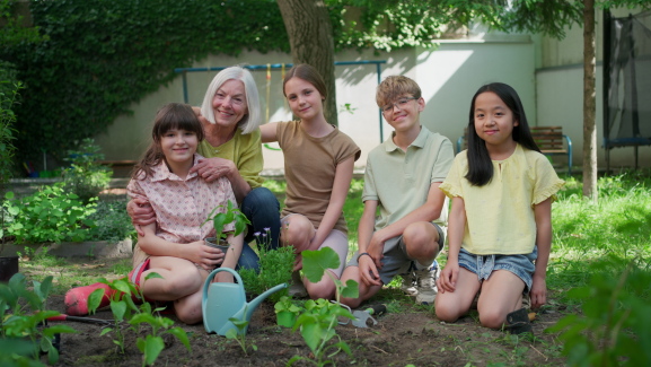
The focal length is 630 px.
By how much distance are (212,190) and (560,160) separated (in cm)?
937

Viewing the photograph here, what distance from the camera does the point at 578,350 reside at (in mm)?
1042

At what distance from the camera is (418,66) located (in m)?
11.2

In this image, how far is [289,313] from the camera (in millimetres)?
2107

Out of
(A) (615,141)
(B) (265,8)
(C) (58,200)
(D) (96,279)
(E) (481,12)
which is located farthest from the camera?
(B) (265,8)

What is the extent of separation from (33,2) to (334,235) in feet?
30.5

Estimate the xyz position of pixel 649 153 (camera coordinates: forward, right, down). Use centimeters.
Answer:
(871, 446, -42)

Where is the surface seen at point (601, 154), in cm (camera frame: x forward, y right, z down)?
(975, 427, -45)

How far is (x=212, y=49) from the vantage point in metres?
10.6

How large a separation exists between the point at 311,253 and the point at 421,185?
932 mm

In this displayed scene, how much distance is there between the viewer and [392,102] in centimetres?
288

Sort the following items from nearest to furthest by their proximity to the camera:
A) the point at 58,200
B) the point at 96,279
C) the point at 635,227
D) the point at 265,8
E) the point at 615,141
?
the point at 635,227 → the point at 96,279 → the point at 58,200 → the point at 615,141 → the point at 265,8

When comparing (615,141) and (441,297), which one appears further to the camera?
(615,141)

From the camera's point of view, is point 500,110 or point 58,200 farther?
point 58,200

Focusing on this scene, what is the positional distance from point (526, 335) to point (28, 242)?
349 centimetres

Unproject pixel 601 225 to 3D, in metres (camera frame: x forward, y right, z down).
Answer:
(4.30, 1.88, 0.28)

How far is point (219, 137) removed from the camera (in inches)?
120

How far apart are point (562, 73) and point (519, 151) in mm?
9072

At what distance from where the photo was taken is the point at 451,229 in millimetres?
2637

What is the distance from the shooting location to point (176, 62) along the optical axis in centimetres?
1060

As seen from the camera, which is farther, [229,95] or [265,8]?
[265,8]

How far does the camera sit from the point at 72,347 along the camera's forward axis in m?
2.13

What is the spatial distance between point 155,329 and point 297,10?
177 inches
